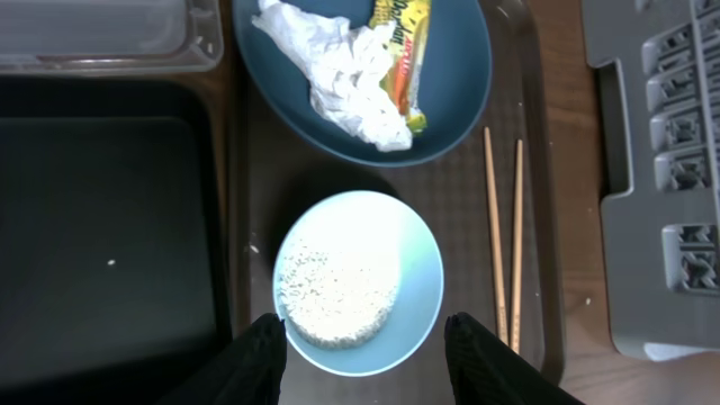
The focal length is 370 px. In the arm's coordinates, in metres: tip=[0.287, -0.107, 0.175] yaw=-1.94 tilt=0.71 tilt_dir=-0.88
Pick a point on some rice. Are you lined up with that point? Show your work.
Rice: pixel (339, 280)
Spot straight below the gripper: (269, 287)
Gap right in the image ~ 0.053 m
Gap up in the image ~ 0.002 m
Image right, in the arm's axes = (cos(yaw), sin(yaw)) = (cos(-1.94), sin(-1.94)) = (-0.361, -0.933)
Image up, in the arm's axes = (-sin(yaw), cos(yaw)) = (0.933, -0.361)
Move = gap right * image right + gap up * image up = 0.053 * (-0.361, -0.933) + 0.002 * (0.933, -0.361) = (-0.017, -0.050) m
Goal = tip + move = (0.287, -0.107) + (-0.017, -0.050) = (0.270, -0.157) m
Length of the move = sqrt((-0.017)**2 + (-0.050)**2) = 0.053 m
Lined up (within 0.02 m)? 0.053 >= 0.02, so no
